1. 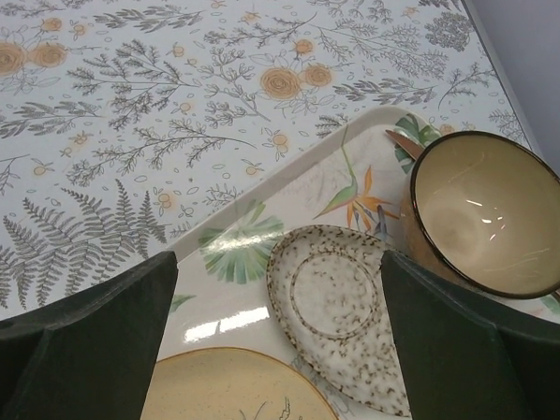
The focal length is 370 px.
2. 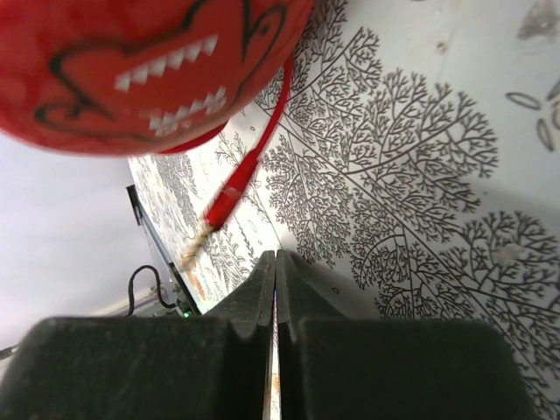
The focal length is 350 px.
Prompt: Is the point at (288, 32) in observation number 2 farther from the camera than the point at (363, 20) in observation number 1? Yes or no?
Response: No

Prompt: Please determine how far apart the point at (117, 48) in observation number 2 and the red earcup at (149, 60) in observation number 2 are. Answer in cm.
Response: 0.6cm

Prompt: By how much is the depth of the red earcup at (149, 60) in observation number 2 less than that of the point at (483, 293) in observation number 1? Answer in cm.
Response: 17.6cm

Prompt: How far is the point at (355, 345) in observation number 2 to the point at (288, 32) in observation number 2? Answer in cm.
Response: 6.5cm

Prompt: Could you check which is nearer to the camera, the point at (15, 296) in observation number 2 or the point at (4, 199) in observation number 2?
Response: The point at (4, 199) in observation number 2

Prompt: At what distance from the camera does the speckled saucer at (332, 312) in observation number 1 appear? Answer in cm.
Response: 27.6cm

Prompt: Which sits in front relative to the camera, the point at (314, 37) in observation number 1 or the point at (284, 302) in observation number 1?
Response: The point at (284, 302) in observation number 1

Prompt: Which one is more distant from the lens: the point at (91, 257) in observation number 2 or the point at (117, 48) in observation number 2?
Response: The point at (91, 257) in observation number 2

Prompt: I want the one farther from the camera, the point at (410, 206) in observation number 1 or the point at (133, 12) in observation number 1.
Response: The point at (133, 12) in observation number 1

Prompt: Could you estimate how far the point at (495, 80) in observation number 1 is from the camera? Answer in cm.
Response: 40.5cm

